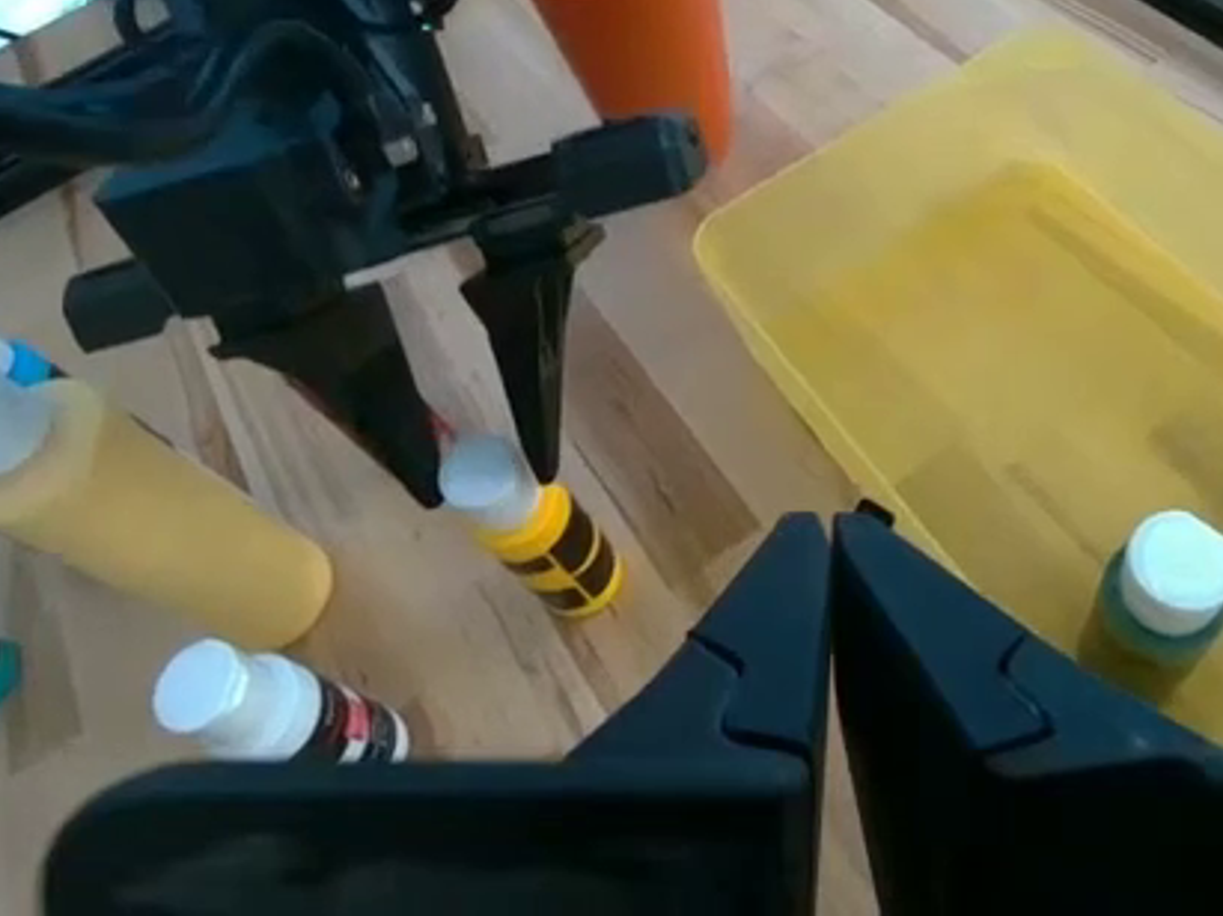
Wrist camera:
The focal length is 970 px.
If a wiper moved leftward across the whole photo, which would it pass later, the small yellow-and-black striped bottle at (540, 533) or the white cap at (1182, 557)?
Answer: the small yellow-and-black striped bottle
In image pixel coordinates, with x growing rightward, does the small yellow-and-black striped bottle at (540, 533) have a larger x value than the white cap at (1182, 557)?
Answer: no
